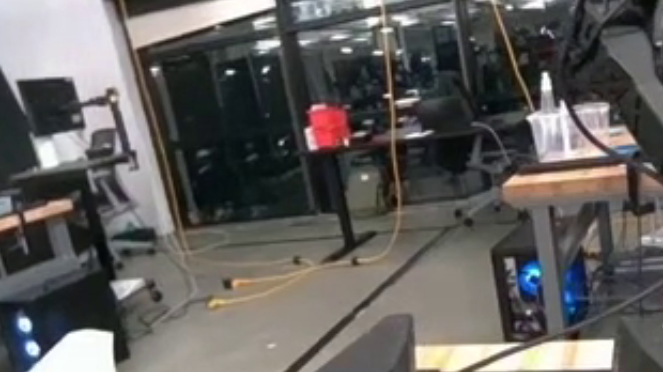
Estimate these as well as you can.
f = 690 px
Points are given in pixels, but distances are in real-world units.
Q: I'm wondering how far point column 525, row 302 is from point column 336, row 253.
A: About 250 cm.
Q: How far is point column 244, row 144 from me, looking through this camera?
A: About 556 cm.
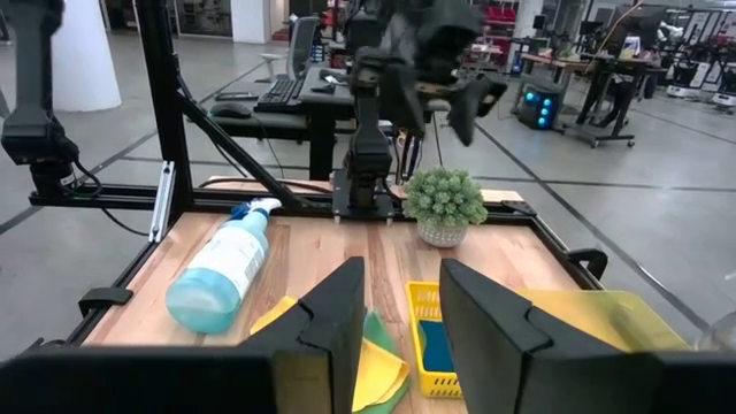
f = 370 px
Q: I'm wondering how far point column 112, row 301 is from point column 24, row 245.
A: About 210 cm.
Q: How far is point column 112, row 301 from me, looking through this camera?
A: About 51 cm.
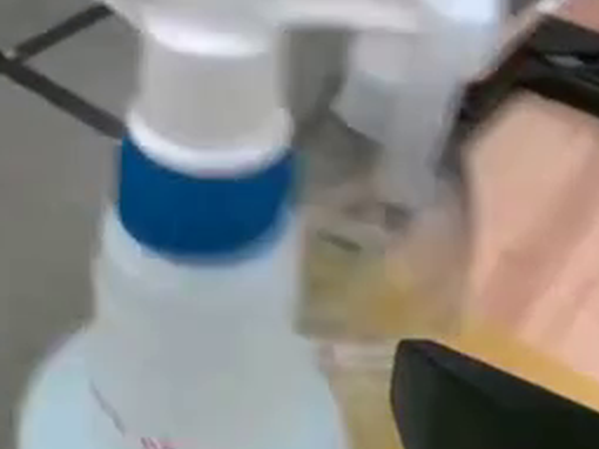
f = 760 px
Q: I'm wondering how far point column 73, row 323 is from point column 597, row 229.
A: About 113 cm.
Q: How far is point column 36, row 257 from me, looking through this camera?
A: About 154 cm.
